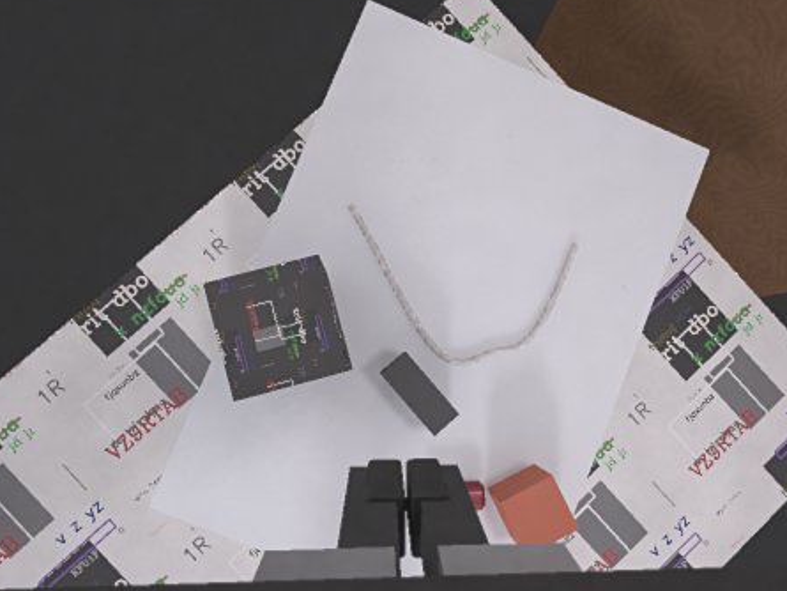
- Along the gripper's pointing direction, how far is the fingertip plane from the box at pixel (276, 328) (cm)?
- 22.3 centimeters
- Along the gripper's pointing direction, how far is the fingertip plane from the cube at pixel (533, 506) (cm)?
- 22.7 centimeters
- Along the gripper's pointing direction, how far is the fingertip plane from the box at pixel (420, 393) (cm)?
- 23.7 centimeters
